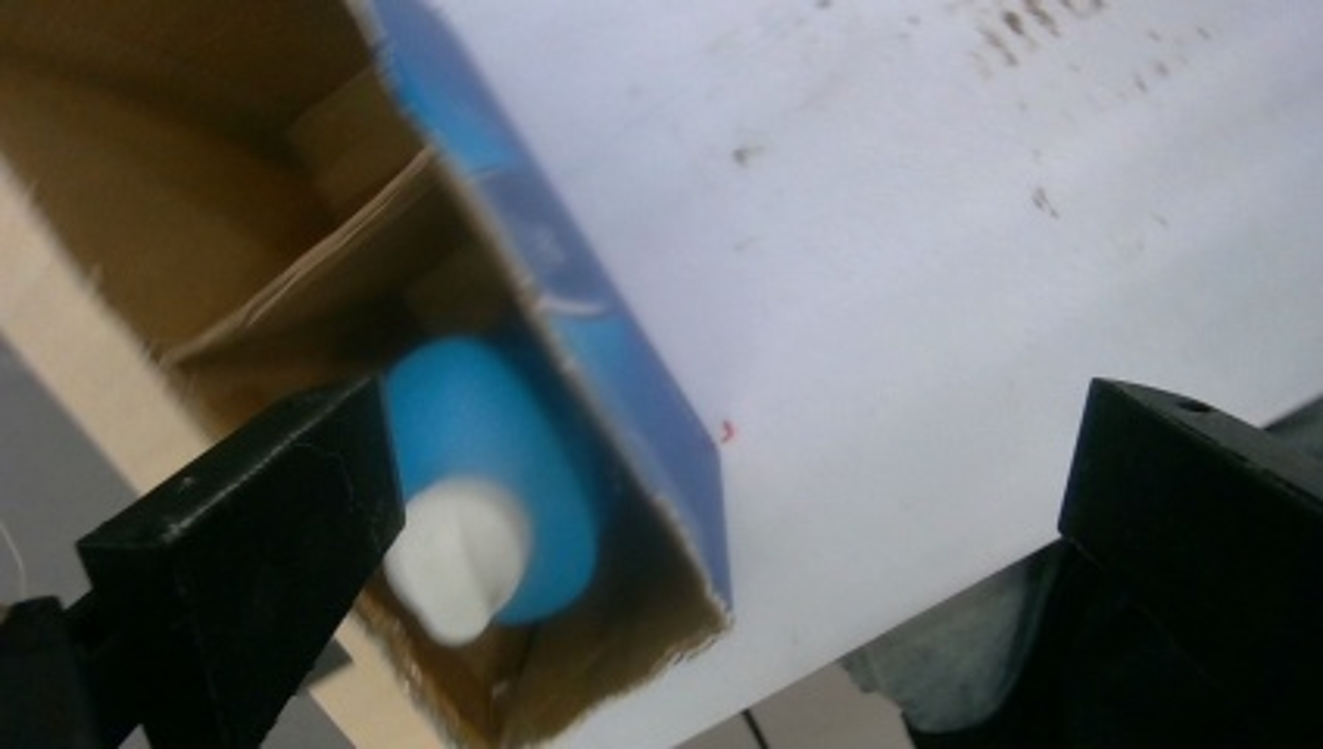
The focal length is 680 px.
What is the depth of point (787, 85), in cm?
31.5
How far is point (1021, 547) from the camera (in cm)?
35.9
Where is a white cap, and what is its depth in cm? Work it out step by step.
Location: (457, 560)
Edges: (430, 631), (486, 482)
Span in pixels = sqrt((486 - 430)**2 + (631 - 482)**2) = 159 px
Physical span ~ 3.5 cm
Distance from the camera = focal length * physical span / span in pixels = 680 * 3.5 / 159 = 15.0 cm
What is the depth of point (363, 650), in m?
0.41
